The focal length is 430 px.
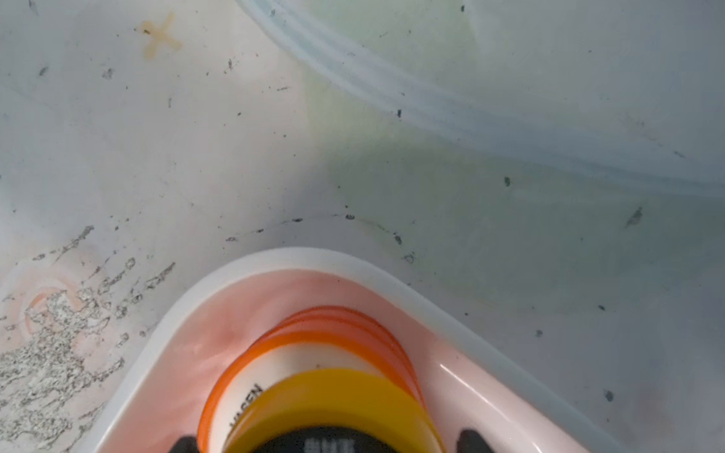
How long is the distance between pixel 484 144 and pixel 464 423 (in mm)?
104

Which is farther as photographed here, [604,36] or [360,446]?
[604,36]

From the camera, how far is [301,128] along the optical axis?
0.193 metres

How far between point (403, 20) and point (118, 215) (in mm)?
157

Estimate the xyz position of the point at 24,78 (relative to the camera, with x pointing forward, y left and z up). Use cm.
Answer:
(20.3, 17.5, 7.2)

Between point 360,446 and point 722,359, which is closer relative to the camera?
point 360,446

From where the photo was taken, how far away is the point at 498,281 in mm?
182

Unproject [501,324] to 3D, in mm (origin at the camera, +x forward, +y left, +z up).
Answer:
(180, -54, -35)

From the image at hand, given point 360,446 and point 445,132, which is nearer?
point 360,446

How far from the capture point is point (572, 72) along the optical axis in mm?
186

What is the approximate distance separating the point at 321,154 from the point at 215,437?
0.387 ft

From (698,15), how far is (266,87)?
18.0cm

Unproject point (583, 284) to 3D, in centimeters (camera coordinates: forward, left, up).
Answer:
(18.0, -8.5, -2.0)

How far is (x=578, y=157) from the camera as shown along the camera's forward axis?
0.602 ft

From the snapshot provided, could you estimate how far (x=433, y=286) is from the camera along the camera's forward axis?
0.183m

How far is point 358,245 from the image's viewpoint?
0.187 metres

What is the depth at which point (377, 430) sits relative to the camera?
0.240ft

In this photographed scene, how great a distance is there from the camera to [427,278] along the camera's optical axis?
7.24 inches

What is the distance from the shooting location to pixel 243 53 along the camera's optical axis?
0.646ft

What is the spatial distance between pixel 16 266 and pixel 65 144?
6.1cm

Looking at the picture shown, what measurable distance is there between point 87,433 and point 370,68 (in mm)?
200
